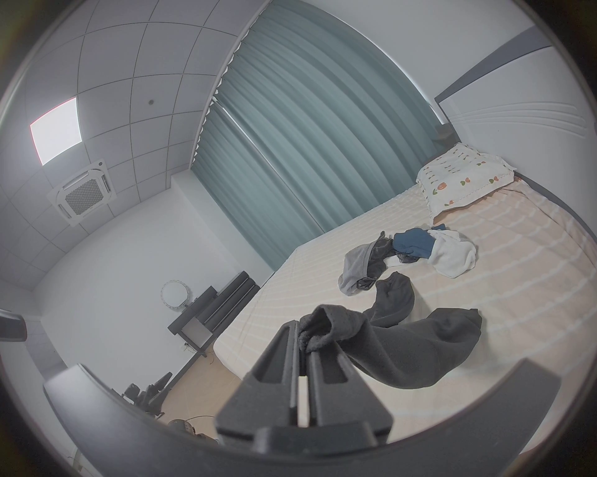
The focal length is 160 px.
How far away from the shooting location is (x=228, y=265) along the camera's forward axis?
3075mm

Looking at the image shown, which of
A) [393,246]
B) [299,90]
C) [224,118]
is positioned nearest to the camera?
[393,246]

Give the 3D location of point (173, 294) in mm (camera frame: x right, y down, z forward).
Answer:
(-2200, 988, 2317)

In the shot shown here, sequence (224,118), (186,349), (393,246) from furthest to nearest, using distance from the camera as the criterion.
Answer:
(186,349), (224,118), (393,246)

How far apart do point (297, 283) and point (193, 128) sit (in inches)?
113.14

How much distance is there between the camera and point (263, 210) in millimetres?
2451

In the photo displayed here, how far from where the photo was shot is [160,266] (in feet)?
7.63

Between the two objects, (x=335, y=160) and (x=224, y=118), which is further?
(x=224, y=118)

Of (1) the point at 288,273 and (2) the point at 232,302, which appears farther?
(2) the point at 232,302

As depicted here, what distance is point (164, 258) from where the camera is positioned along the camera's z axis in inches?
94.94

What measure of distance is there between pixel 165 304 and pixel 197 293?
617mm

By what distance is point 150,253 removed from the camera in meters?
2.28

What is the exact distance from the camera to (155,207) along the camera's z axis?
2545 mm

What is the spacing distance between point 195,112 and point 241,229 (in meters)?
2.21

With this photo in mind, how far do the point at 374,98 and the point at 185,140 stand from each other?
2821mm

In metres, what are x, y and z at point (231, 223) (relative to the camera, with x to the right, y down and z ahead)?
(-1.338, -0.310, 3.105)

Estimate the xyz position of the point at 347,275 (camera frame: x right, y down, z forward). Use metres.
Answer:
(0.197, 0.145, 0.614)

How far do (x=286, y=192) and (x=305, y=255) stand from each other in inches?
37.15

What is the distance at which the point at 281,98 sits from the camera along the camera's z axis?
4.535 ft

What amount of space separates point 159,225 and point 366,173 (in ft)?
11.65

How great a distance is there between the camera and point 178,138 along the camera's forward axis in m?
1.94

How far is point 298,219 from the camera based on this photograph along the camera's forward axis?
7.185 ft

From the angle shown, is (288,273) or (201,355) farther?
(201,355)
